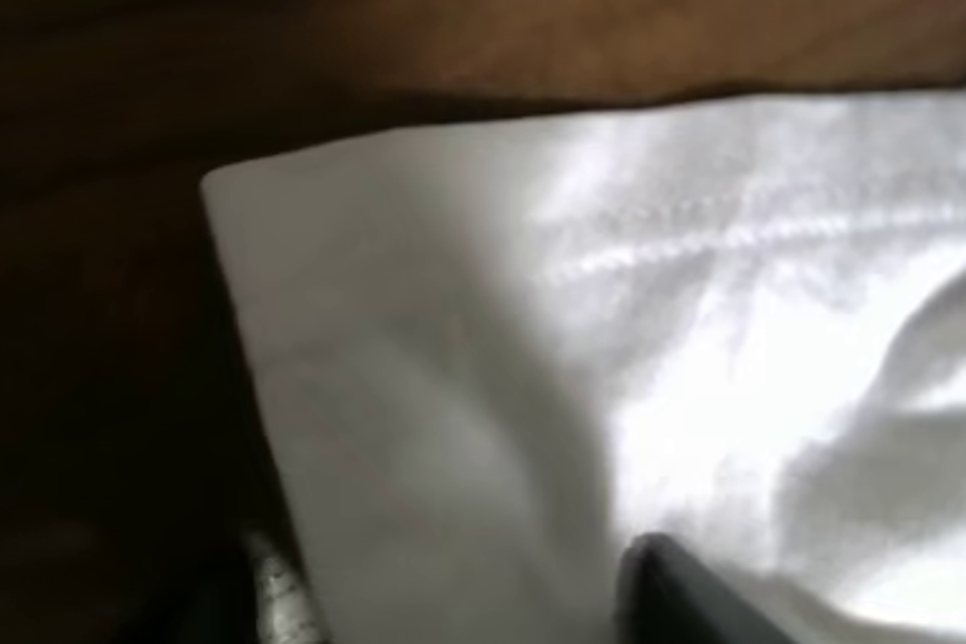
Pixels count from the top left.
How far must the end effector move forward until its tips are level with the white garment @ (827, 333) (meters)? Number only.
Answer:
0.027
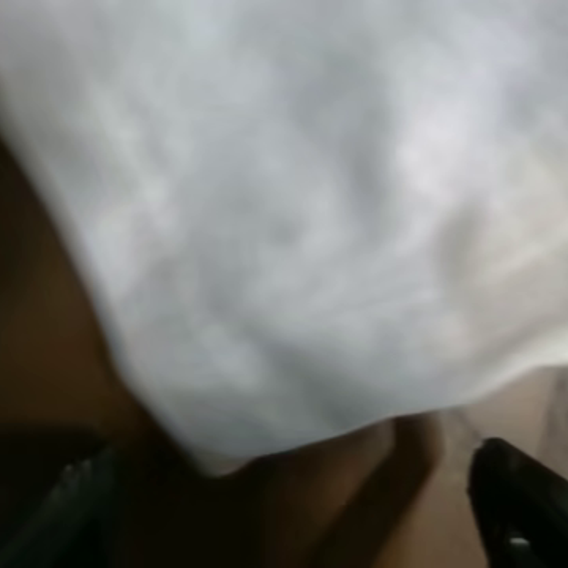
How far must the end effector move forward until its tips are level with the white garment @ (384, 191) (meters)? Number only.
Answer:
0.008
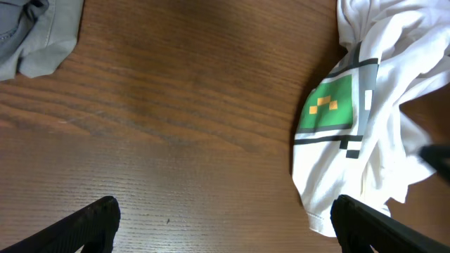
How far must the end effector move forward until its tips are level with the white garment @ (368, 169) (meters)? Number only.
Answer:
0.127
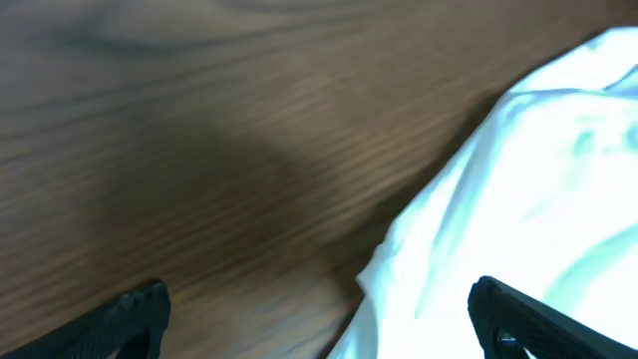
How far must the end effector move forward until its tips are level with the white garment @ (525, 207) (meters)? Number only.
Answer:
0.074
